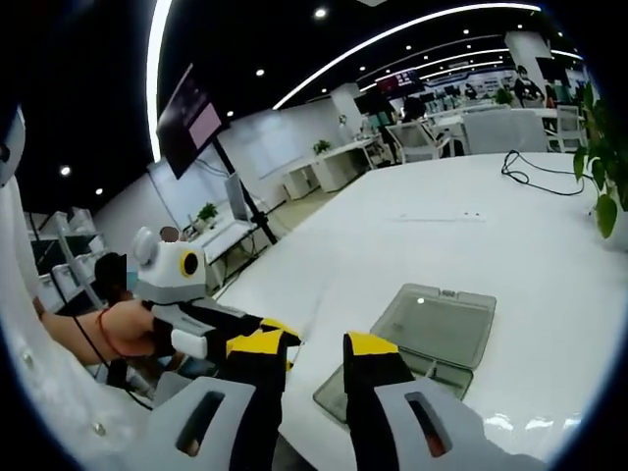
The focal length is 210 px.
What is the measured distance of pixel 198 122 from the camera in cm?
64.2

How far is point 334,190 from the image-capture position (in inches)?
158.35

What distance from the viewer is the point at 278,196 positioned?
5.157 meters

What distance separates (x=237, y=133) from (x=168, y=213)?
260.6 cm

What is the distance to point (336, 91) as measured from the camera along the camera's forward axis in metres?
4.913

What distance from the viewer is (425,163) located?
907 millimetres

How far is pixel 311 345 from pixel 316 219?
0.619 metres

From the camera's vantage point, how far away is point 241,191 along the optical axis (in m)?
0.814

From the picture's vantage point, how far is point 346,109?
5.035 metres

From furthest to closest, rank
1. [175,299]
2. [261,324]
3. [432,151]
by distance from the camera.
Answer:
[432,151] → [261,324] → [175,299]

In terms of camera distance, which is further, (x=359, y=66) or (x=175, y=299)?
(x=359, y=66)

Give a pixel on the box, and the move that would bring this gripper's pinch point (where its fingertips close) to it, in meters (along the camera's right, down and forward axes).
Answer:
(422, 343), offset (0.135, 0.072, 0.092)

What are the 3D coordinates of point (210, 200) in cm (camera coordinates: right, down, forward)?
(-244.2, -92.7, 438.2)

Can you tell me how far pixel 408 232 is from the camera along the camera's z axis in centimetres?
49.2

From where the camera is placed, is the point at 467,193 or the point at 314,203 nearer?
the point at 467,193

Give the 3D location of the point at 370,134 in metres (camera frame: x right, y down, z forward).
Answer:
(1.122, -2.119, 3.695)

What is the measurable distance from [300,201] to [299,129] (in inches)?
93.47

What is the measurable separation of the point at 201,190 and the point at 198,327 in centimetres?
501.1
